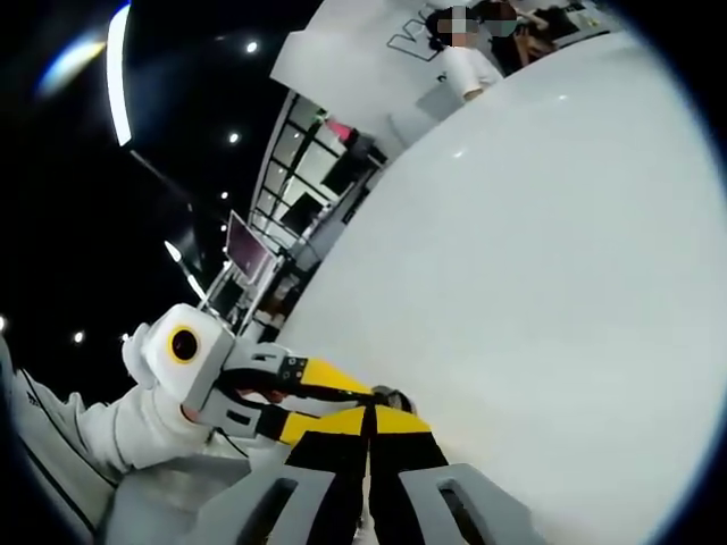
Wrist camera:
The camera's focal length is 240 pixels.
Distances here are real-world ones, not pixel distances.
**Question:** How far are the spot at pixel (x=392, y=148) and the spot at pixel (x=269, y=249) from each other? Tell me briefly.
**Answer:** About 195.3 centimeters, straight-line.

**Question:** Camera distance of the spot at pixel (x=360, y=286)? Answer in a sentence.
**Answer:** It's roughly 33.5 centimeters from the lens.

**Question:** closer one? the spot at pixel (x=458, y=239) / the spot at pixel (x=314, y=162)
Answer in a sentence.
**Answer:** The closer one is the spot at pixel (x=458, y=239).

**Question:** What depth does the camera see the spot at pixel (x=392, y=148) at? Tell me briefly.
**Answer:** Close to 207.5 centimeters.

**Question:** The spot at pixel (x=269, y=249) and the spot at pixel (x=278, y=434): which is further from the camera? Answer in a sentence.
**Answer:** My answer is the spot at pixel (x=269, y=249).

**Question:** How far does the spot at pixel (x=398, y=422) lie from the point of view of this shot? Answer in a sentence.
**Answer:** Its depth is about 8.4 centimeters.

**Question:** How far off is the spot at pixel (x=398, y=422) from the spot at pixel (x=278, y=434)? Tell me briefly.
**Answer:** Close to 8.3 centimeters.

